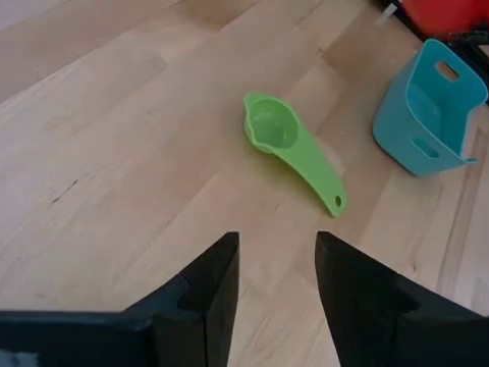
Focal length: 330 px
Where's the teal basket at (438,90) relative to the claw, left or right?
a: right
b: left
a
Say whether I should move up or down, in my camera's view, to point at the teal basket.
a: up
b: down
a
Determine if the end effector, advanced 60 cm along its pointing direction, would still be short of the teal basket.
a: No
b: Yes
a
